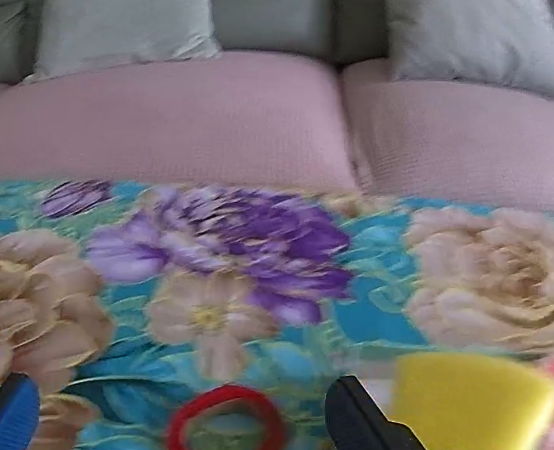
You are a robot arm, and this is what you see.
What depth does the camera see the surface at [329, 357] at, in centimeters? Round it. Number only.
24
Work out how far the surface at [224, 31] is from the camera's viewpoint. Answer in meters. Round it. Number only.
0.82
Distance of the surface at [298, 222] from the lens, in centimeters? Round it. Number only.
34
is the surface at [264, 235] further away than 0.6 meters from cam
No.
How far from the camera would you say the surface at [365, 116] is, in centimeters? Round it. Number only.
59
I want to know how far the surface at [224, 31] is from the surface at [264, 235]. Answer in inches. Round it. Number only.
26
